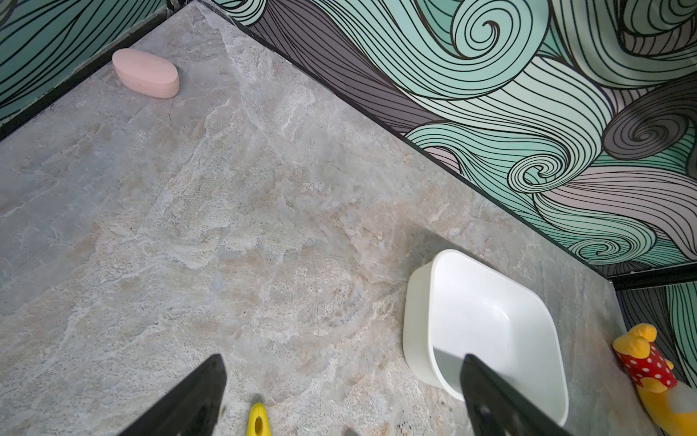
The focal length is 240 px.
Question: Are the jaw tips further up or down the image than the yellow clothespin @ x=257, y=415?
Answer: up

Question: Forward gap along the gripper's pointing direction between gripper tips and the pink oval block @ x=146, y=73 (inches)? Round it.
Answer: 10 in

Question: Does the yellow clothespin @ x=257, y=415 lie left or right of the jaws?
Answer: left

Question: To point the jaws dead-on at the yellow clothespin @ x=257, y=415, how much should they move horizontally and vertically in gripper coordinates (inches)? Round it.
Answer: left: 3 in, down: 6 in

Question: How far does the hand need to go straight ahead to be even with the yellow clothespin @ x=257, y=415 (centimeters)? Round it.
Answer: 6 cm

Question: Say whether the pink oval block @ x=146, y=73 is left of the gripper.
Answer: yes

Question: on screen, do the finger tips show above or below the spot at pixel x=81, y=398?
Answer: above

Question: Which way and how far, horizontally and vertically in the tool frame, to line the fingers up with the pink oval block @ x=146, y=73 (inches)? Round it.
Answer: left: 9 in, up: 4 in

